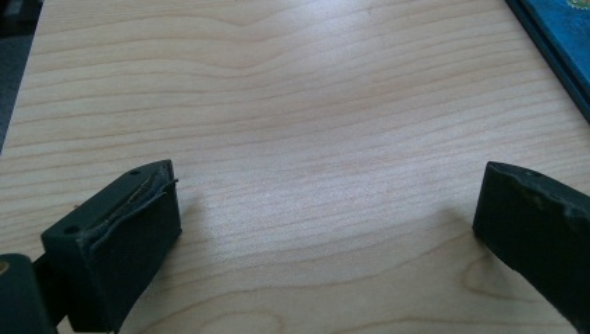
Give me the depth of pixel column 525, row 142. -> about 10.7 cm
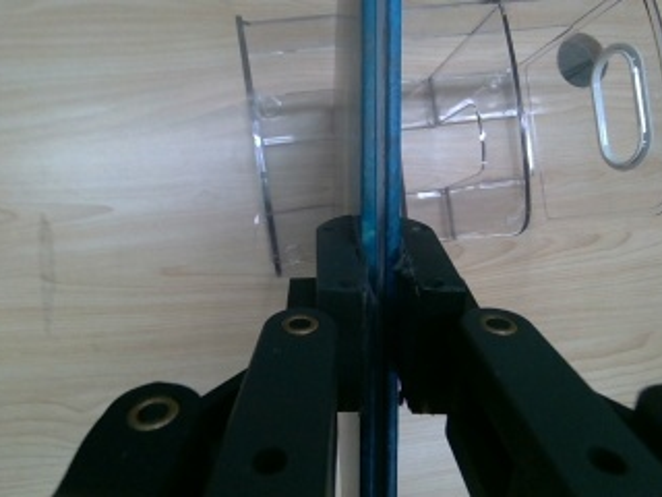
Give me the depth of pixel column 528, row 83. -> about 40.7 cm
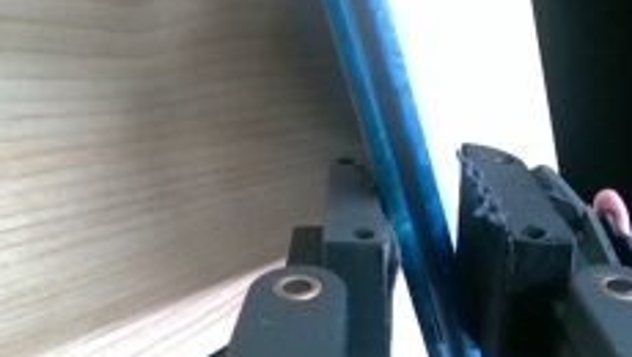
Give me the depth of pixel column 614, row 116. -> about 122.9 cm
